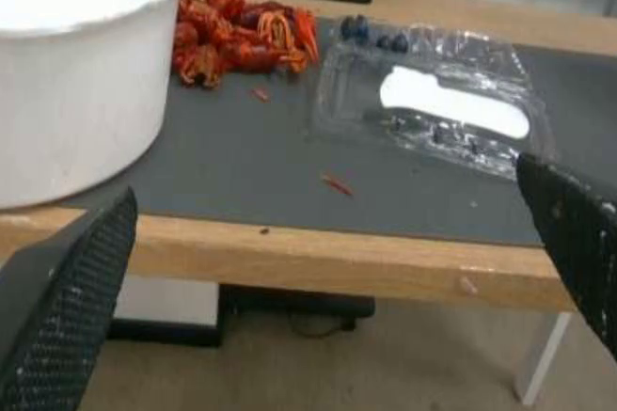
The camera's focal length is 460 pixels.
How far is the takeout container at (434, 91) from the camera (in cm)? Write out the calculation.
True size ~ 20.3 cm
Opposite edges: (322, 65), (548, 119)
Size in pixels = sqrt((548 - 322)**2 + (119 - 65)**2) = 232 px
Depth = focal length * true size / size in pixels = 460 * 20.3 / 232 = 40.2 cm
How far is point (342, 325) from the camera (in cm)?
130.7
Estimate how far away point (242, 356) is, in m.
1.192
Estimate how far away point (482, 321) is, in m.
1.386
